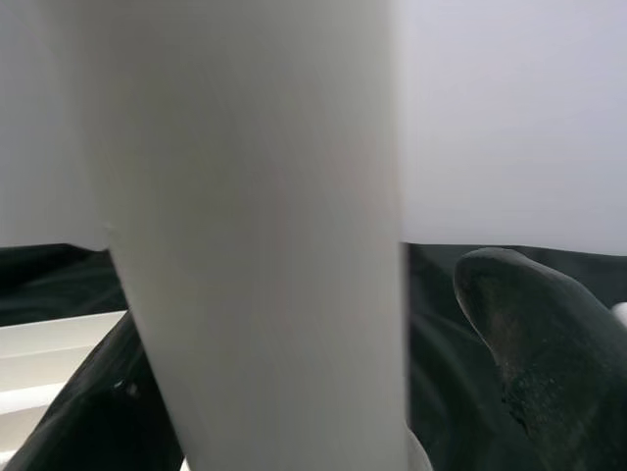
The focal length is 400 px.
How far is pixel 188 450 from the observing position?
6.9 cm

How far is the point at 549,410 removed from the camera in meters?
0.064

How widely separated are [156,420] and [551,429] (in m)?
0.064

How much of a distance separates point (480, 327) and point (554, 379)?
23 millimetres

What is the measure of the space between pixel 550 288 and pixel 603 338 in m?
0.012

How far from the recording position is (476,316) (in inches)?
3.47

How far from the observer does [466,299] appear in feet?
0.303

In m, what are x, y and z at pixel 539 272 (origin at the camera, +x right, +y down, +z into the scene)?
(0.042, 0.008, 0.074)

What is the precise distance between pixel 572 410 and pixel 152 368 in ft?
0.215

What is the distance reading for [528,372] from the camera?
0.068 metres

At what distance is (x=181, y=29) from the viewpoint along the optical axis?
94mm

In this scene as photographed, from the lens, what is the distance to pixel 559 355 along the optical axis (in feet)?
0.209

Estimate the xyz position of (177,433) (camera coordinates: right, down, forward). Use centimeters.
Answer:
(-2.4, 3.5, 6.8)

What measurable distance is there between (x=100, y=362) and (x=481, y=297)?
0.074 m

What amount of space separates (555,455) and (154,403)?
2.58 inches

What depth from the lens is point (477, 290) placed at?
85mm

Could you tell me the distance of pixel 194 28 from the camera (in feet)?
0.307

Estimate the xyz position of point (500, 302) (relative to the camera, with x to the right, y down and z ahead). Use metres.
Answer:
(0.037, 0.014, 0.079)
